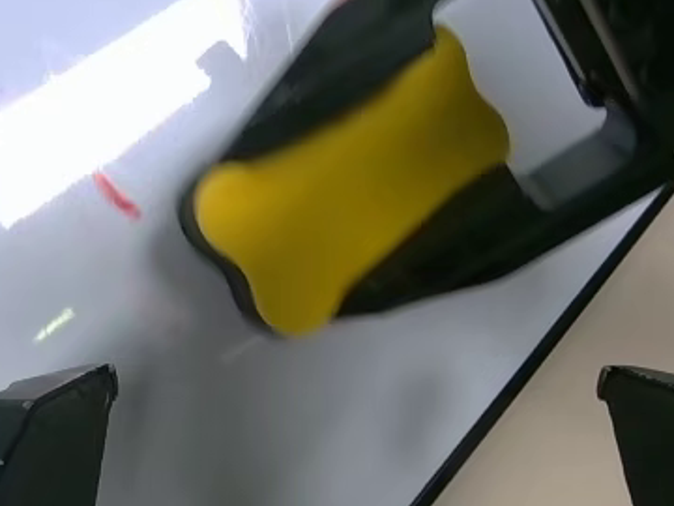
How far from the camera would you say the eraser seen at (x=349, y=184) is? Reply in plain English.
0.132 m, roughly.
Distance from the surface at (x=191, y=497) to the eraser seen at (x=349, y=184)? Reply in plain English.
About 0.065 m.
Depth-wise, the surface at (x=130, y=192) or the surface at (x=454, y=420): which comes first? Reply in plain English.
the surface at (x=130, y=192)
